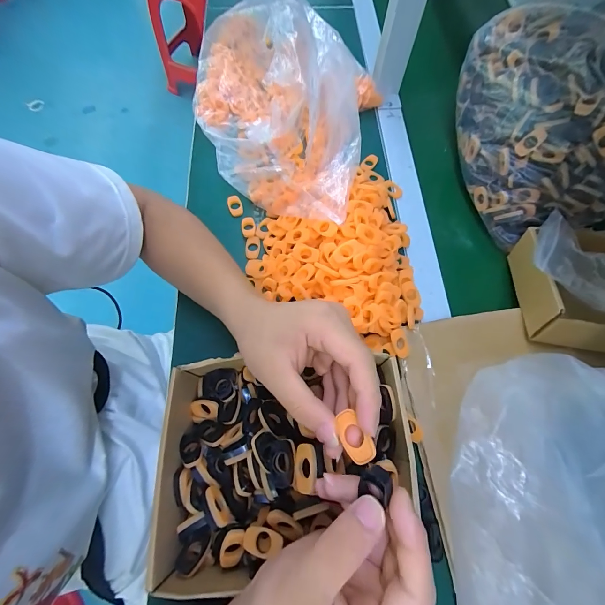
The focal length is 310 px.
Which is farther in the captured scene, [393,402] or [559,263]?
[559,263]

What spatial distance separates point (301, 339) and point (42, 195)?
0.744 feet

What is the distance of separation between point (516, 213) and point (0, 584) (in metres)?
0.613

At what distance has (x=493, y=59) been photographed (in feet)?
1.286

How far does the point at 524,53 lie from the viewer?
1.201ft

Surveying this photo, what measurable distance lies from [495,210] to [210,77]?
0.484 m

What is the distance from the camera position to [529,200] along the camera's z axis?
1.317ft

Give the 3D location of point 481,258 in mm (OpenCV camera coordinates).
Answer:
(274, -67, 474)

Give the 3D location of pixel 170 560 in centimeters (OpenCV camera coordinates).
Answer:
(-10.9, 21.3, 25.6)

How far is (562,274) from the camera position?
1.084 feet

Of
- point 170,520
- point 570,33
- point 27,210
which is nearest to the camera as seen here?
point 27,210

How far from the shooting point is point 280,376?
212 millimetres

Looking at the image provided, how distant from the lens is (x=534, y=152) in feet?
1.224

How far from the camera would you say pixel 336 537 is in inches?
6.59

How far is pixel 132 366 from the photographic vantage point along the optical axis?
0.442 meters

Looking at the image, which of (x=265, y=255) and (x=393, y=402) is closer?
(x=393, y=402)

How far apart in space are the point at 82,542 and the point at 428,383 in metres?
0.389

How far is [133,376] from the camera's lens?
431 mm

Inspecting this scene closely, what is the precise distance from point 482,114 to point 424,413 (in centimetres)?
39.3

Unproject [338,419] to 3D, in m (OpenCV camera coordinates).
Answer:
(0.024, 0.077, 0.203)

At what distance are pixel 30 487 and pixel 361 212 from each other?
41.5 centimetres

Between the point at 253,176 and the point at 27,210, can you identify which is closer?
the point at 27,210

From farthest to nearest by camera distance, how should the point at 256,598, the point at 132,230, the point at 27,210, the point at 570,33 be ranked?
the point at 570,33 > the point at 132,230 > the point at 27,210 > the point at 256,598
